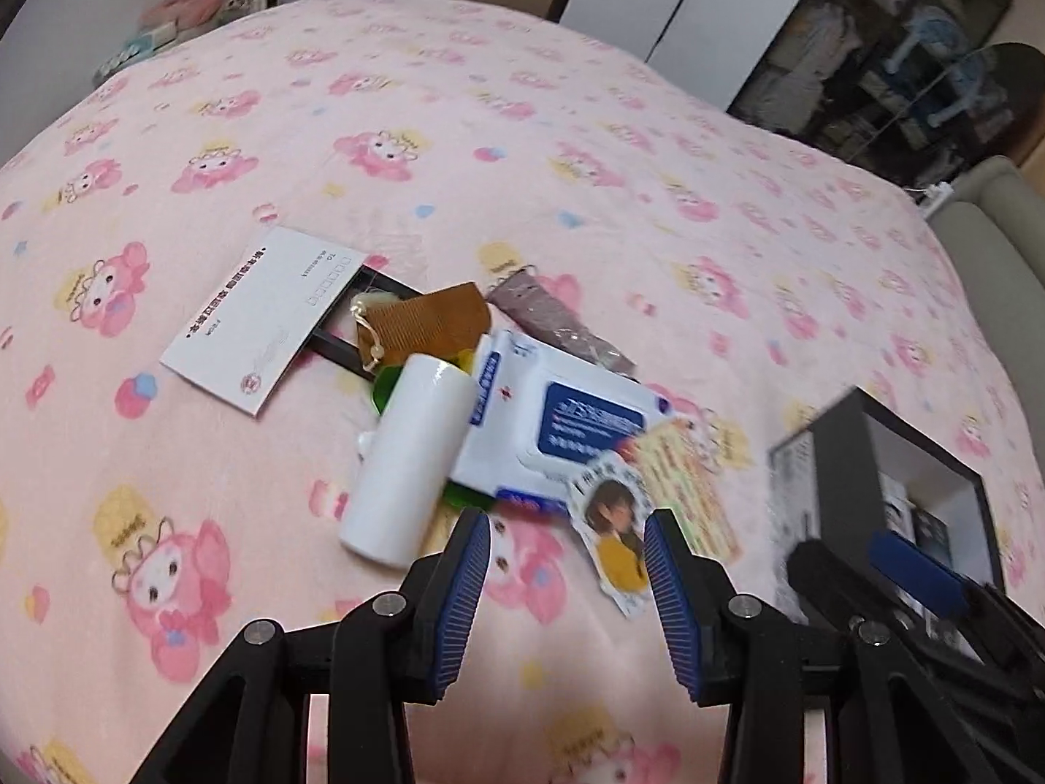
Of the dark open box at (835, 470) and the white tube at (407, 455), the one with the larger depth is the dark open box.
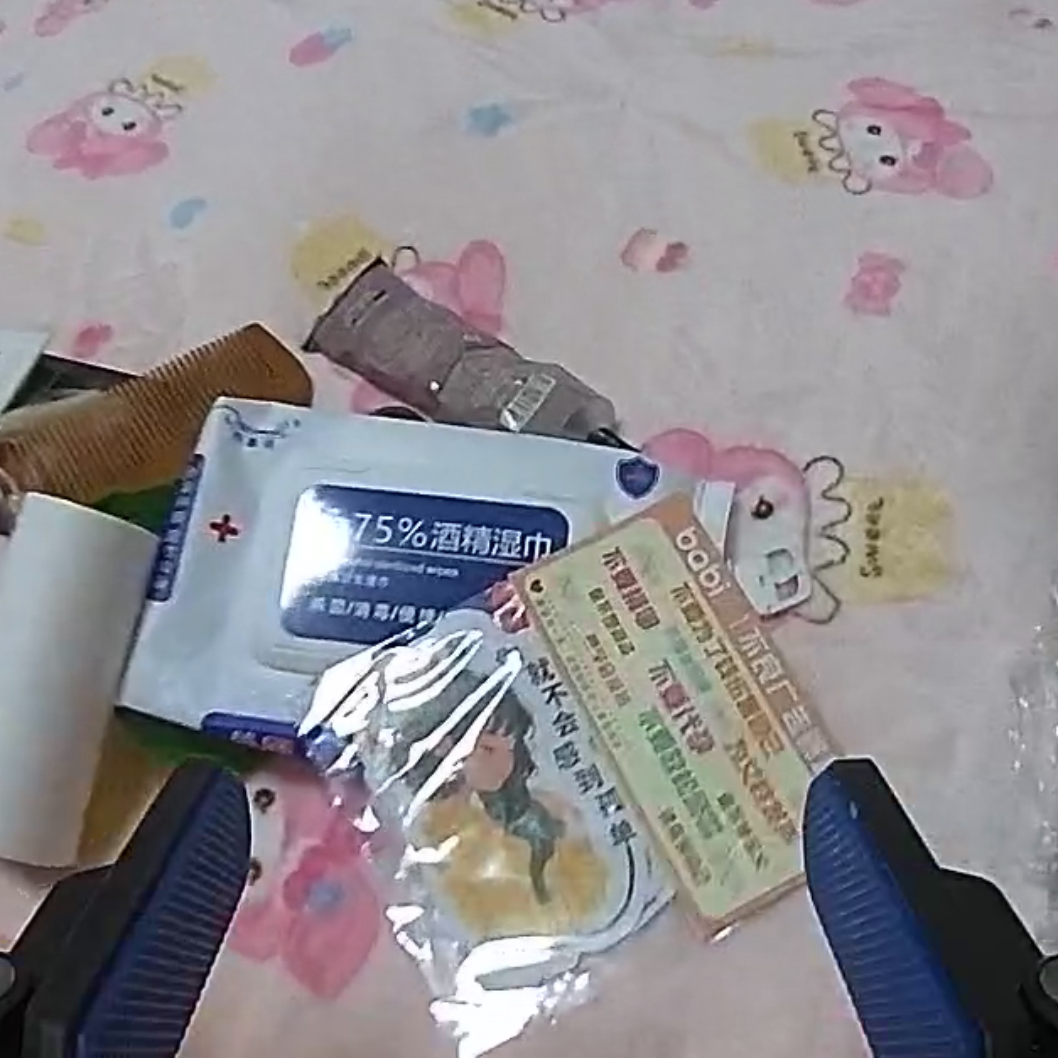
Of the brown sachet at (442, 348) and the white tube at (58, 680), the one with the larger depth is the brown sachet.
